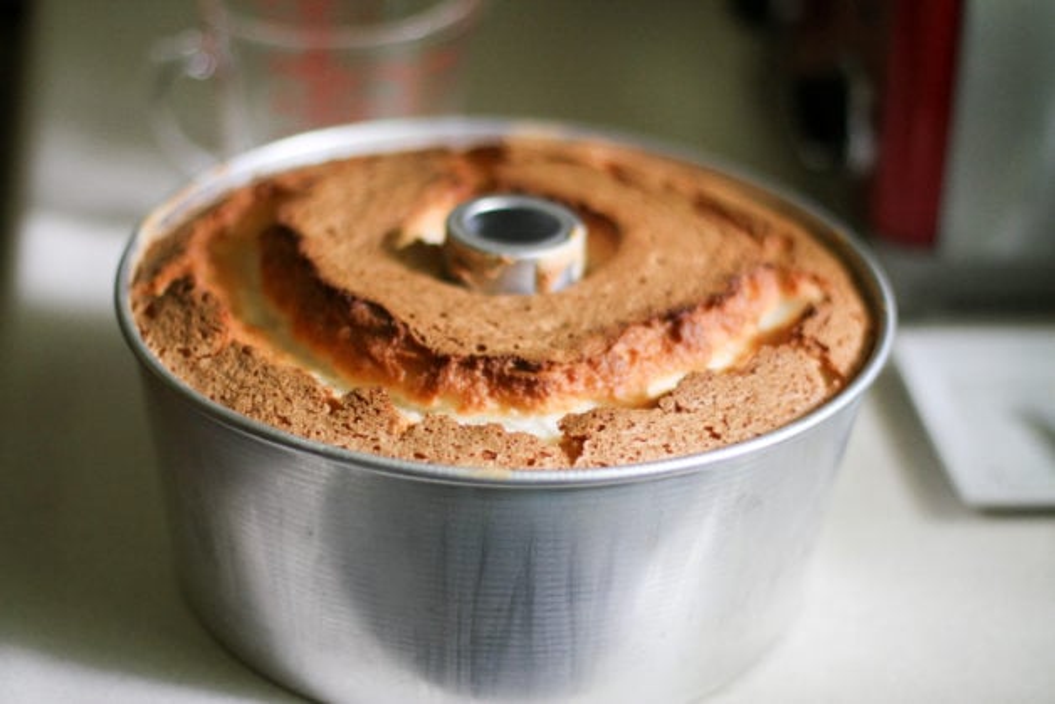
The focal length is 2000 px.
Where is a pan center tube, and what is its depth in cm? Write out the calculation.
Pixel: (514, 244)
Edges: (444, 241), (585, 249)
Size in the image = √((585 − 444)² + (249 − 241)²) = 141 px
Real size ≈ 4.2 cm
Distance from the camera = focal length × real size ÷ size in the image = 2000 × 4.2 ÷ 141 = 59.6 cm
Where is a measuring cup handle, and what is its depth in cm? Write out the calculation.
Pixel: (162, 96)
Edges: (180, 167), (182, 32)
Size in the image = √((182 − 180)² + (167 − 32)²) = 135 px
Real size ≈ 5.5 cm
Distance from the camera = focal length × real size ÷ size in the image = 2000 × 5.5 ÷ 135 = 81.5 cm
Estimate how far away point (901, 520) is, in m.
0.66
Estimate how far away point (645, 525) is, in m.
0.52
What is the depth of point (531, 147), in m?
0.69
